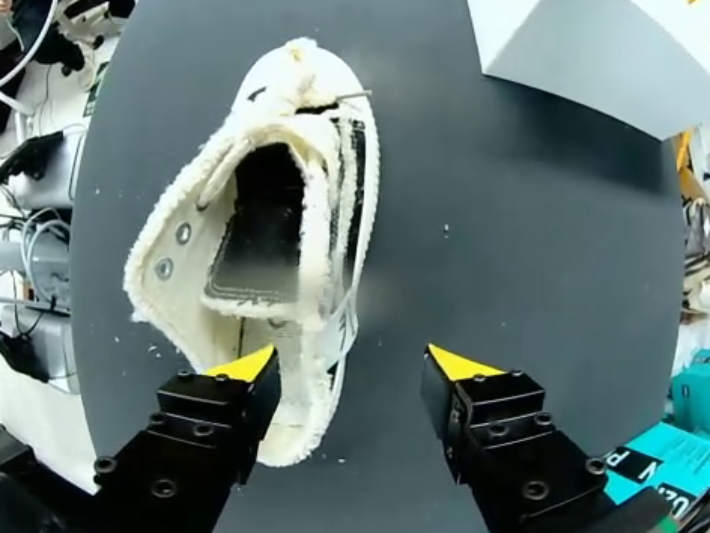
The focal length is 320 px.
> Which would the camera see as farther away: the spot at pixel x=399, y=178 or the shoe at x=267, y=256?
The spot at pixel x=399, y=178 is more distant.
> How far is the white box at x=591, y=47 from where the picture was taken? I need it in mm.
142 mm or so.
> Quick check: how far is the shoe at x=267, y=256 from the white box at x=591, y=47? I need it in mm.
I'd say 266 mm.
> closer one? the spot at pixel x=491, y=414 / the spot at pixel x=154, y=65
The spot at pixel x=491, y=414 is nearer.
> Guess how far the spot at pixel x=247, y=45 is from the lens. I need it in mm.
Approximately 206 mm.
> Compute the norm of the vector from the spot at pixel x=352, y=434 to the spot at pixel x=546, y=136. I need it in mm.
About 289 mm apart.
